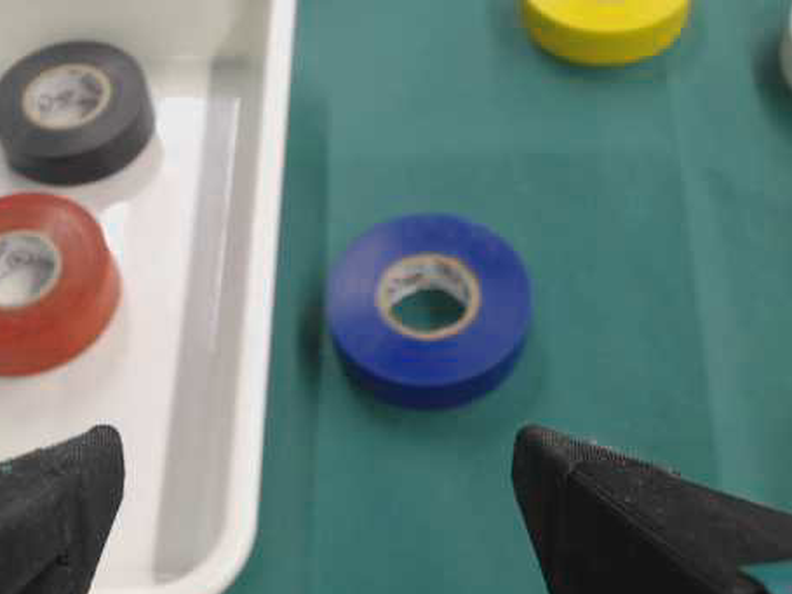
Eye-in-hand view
<question>How far from the red-orange tape roll seen at (18,279) is the black tape roll seen at (72,117)? A rough figure will do. Write numbers in words.</question>
<answer>Three inches</answer>
<question>Give me the depth of the black tape roll seen at (72,117). A rough figure will do. Write numbers in words.</question>
<answer>Nineteen inches</answer>
<question>Measure the width of the blue tape roll seen at (420,370) from the image. A rough figure will do. Write numbers in words.</question>
<answer>Three inches</answer>
